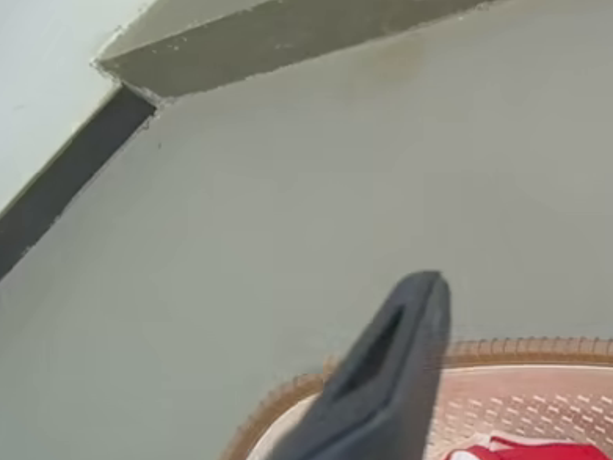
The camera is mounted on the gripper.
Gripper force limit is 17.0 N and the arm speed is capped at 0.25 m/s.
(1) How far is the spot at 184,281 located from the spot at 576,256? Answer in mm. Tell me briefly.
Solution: Roughly 395 millimeters.
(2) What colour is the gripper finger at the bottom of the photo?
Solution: The gripper finger is dark grey.
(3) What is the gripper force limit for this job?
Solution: 17.0 N
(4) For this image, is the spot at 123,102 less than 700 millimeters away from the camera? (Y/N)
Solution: N
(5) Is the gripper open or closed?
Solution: It isn't clear from this photo, because only one dark, blurry part of the gripper can be made out.
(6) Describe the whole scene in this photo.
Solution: A blurry gripper part reaches up from the bottom of the view over a plain grey surface. At the lower right is part of a pinkish basket with a brown ribbed rim, holding something red and white. Dark and olive-grey bands run along the edges of the grey surface at the top and left, with a paler area in the upper left corner.
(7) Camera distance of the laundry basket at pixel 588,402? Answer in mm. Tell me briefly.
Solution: Around 326 millimeters.
